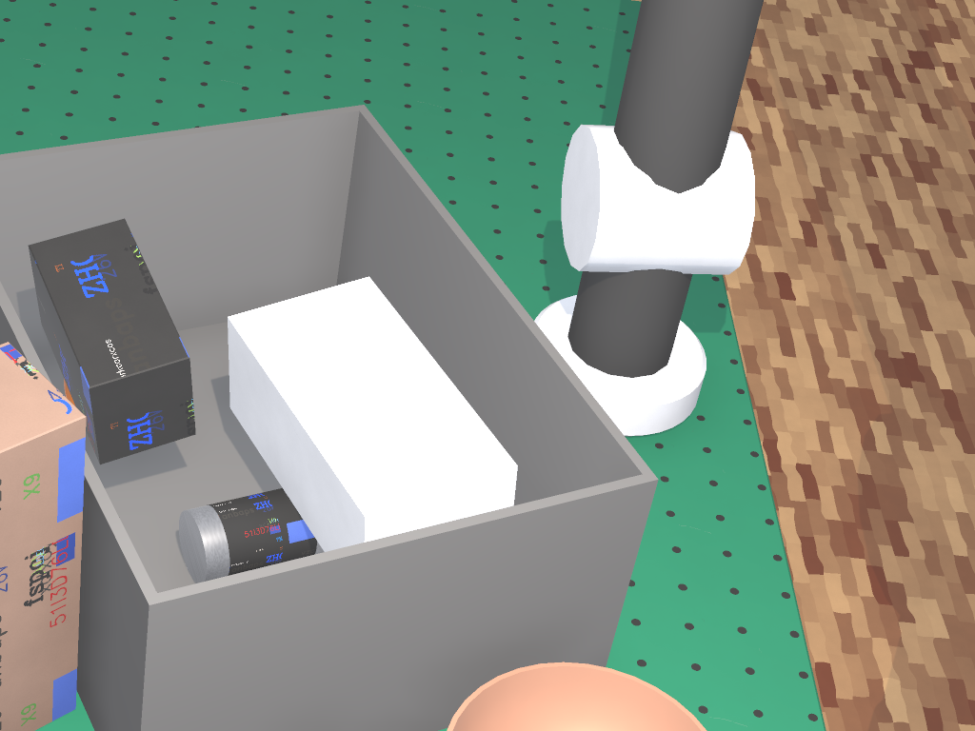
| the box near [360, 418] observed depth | 117 cm |
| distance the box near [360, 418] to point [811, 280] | 191 cm |
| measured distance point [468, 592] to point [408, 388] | 15 cm |
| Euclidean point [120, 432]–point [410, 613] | 24 cm |
